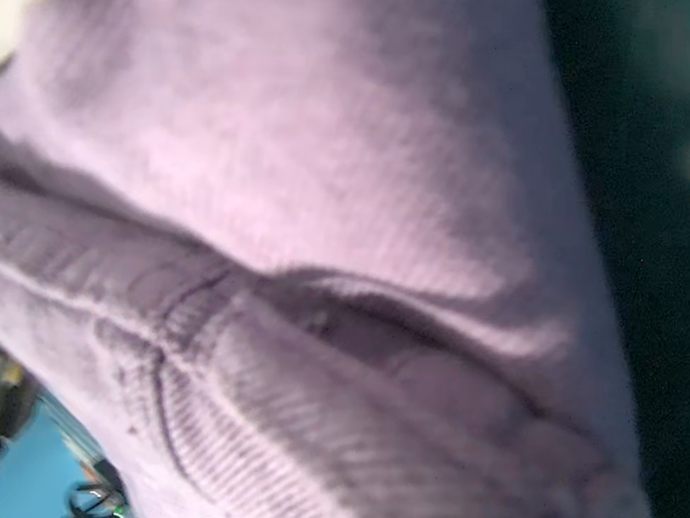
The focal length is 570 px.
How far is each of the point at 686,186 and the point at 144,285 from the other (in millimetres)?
70

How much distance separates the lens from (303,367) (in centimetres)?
7.2

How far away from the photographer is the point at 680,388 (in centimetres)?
6.0

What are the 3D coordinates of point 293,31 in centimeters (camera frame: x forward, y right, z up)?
(5.3, -0.4, 1.8)

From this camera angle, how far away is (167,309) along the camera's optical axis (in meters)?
0.09

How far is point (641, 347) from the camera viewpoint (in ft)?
0.20

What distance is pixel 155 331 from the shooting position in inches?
3.36

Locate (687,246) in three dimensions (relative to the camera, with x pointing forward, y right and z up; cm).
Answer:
(5.2, 3.5, 0.1)

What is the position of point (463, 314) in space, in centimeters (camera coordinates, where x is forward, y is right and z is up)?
(6.2, 1.3, -0.6)

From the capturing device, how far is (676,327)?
0.06 metres

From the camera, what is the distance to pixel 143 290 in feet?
0.29

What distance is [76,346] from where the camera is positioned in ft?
0.33

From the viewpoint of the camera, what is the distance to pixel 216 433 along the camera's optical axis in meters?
0.08
